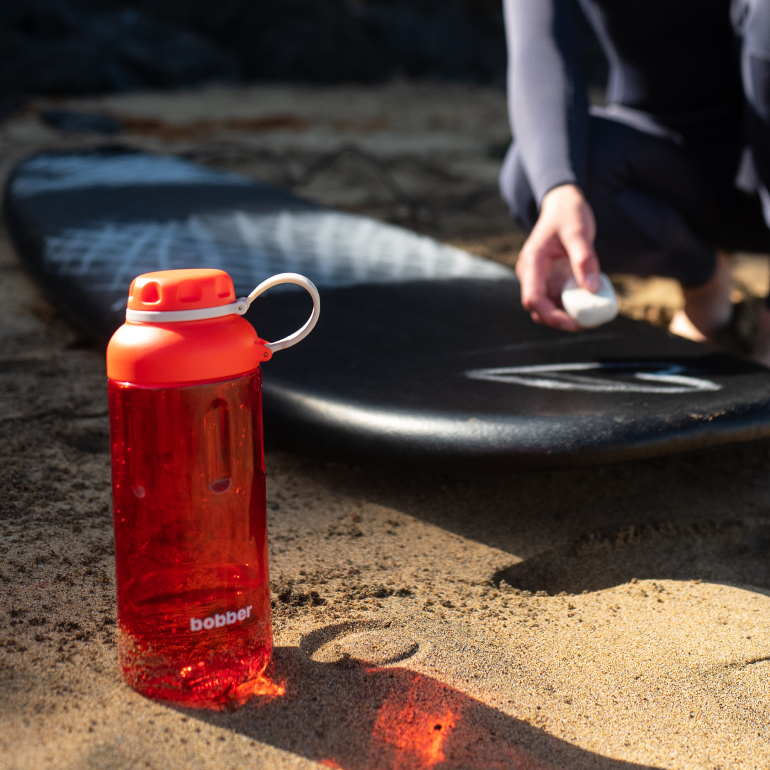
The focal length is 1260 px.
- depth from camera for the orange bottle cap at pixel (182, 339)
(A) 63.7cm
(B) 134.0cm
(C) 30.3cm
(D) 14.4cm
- (A) 63.7cm
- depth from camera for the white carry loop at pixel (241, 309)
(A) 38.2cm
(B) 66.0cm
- (B) 66.0cm
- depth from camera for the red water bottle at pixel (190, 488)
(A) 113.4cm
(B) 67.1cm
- (B) 67.1cm
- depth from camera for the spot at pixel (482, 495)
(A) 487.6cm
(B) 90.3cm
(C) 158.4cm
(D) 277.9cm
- (B) 90.3cm
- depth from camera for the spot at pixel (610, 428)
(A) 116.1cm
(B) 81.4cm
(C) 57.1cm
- (B) 81.4cm
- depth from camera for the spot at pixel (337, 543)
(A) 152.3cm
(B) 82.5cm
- (B) 82.5cm
